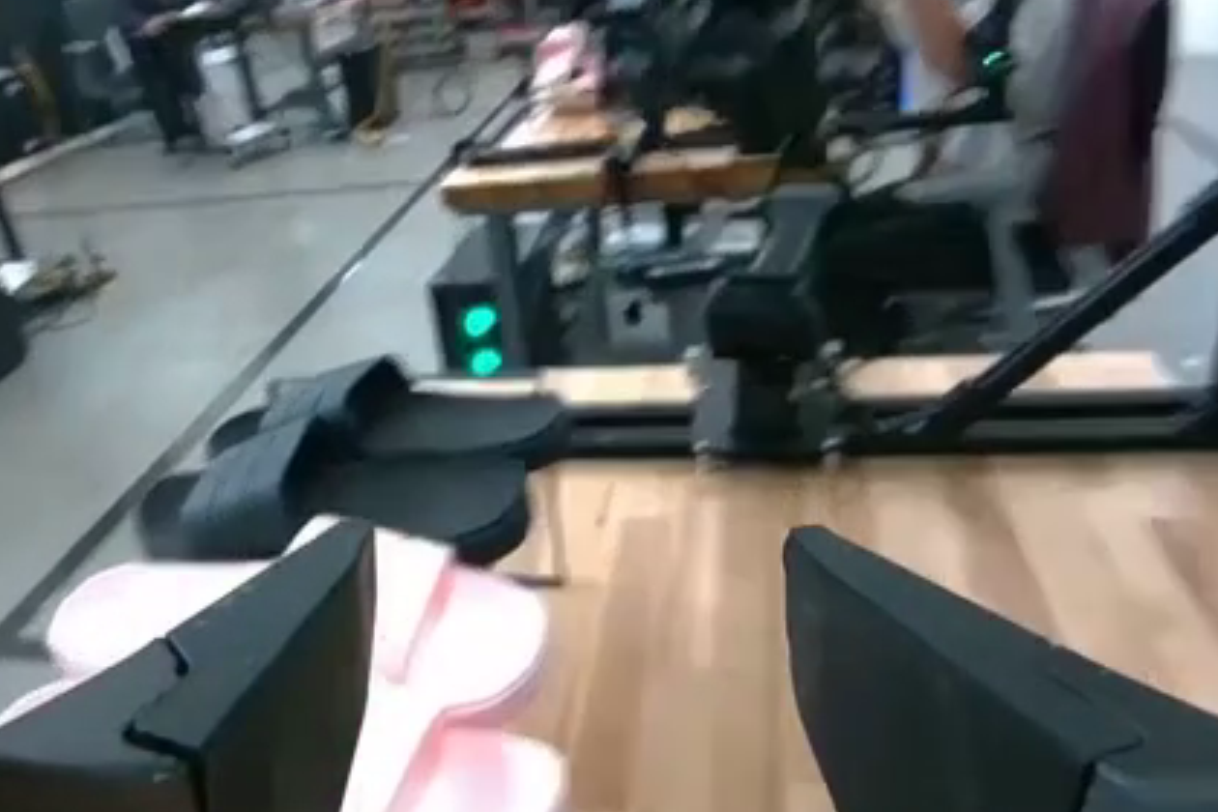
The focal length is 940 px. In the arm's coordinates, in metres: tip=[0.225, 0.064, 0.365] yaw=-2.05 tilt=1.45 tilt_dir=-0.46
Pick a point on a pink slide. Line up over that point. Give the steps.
Pink slide: at (459, 627)
Going straight down, the gripper lands: below the picture
Gap right in the picture ~ -0.067 m
Gap up in the picture ~ 0.248 m
Picture right, in the arm's axes = (cos(yaw), sin(yaw)) = (cos(-2.05), sin(-2.05)) = (-0.461, -0.887)
Picture up, in the arm's axes = (-sin(yaw), cos(yaw)) = (0.887, -0.461)
Move = gap right * picture right + gap up * picture up = -0.067 * (-0.461, -0.887) + 0.248 * (0.887, -0.461) = (0.251, -0.055) m
New position = tip + move = (0.225, 0.064) + (0.251, -0.055) = (0.476, 0.009) m
Distance to move = sqrt(0.251**2 + (-0.055)**2) = 0.257 m
Already lined up (within 0.02 m)? 0.257 >= 0.02, so no
